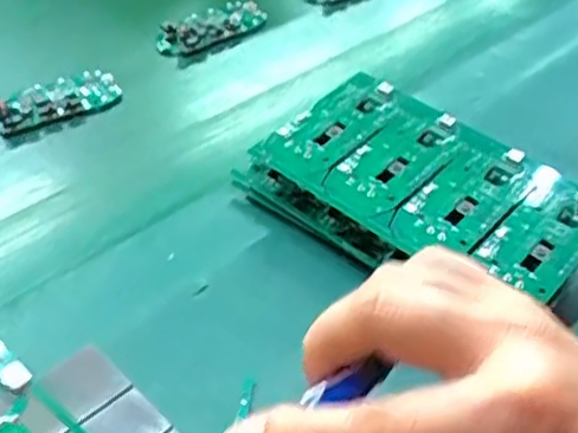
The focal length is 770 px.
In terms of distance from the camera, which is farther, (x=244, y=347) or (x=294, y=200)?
(x=294, y=200)

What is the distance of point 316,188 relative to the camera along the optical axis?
0.43 metres

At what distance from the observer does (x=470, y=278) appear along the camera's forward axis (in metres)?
0.24

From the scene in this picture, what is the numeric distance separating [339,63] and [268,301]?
24.3 cm

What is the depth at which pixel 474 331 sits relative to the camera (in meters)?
0.21

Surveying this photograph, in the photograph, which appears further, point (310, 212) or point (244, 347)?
point (310, 212)

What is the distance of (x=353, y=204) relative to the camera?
426 millimetres

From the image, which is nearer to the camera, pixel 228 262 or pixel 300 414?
pixel 300 414

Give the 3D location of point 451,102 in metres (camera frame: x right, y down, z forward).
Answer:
(0.117, -0.082, 0.545)

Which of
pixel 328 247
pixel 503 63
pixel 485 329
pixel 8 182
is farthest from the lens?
pixel 503 63

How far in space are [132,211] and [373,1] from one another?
32.8cm

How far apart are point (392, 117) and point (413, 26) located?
0.707ft

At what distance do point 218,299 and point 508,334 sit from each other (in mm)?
229

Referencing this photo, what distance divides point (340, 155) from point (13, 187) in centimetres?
20.6

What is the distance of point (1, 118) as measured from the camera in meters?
0.52

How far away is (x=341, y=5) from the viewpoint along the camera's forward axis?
2.162ft

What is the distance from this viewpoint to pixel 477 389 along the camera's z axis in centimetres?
19.7

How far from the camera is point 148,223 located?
17.57 inches

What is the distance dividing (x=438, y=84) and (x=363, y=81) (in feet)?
0.25

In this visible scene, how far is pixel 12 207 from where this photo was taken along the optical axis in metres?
0.47

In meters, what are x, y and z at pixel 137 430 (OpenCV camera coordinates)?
(-0.067, 0.095, 0.342)

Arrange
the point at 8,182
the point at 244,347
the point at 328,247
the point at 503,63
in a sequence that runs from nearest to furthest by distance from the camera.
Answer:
the point at 244,347 → the point at 328,247 → the point at 8,182 → the point at 503,63

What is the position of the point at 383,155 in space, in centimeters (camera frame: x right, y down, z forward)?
(5.6, -3.6, 45.3)
